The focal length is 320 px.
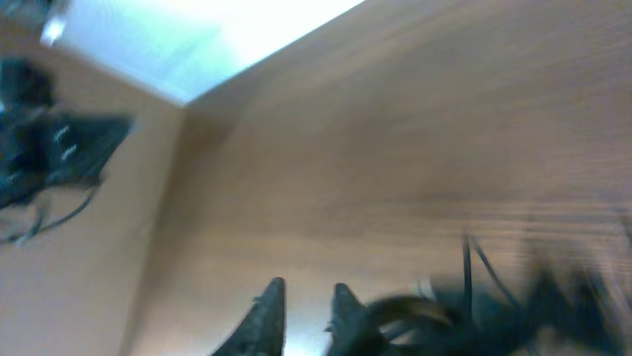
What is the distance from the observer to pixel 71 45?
2.723 ft

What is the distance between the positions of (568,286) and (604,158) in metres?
0.112

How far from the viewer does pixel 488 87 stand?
0.359 metres

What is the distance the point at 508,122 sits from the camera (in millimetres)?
333

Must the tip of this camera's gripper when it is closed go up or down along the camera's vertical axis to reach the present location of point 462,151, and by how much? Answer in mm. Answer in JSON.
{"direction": "up", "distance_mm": 64}

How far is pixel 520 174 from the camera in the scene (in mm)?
311

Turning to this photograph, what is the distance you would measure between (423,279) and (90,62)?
97.3cm

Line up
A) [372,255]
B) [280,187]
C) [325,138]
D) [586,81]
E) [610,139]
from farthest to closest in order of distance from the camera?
1. [280,187]
2. [325,138]
3. [372,255]
4. [586,81]
5. [610,139]

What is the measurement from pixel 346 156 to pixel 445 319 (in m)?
0.255

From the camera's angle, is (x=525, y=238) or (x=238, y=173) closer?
(x=525, y=238)

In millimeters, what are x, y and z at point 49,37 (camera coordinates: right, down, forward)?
(-664, -354, 800)

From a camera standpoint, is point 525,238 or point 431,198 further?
point 431,198

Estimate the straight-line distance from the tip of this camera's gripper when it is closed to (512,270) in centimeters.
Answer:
27.6

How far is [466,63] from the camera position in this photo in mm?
387

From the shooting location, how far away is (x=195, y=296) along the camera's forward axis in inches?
26.72

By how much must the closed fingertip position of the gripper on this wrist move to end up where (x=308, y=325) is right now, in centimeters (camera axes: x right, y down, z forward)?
(-0.6, 17.0, 34.8)

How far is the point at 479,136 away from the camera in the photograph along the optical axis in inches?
13.80

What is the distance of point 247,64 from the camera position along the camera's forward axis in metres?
0.821

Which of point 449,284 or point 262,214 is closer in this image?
point 449,284

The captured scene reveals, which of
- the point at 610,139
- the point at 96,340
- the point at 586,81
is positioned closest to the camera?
the point at 610,139

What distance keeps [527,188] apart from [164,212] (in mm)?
905

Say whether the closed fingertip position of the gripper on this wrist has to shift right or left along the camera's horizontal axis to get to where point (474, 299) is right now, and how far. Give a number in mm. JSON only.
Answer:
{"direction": "right", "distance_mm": 157}

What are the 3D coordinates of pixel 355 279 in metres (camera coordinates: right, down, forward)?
(0.055, 0.130, 0.410)

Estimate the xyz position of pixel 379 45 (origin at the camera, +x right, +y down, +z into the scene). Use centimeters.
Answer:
(10.4, -20.6, 50.0)

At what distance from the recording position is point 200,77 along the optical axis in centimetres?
91.0

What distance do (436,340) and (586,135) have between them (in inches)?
9.23

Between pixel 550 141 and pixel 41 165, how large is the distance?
18.88 inches
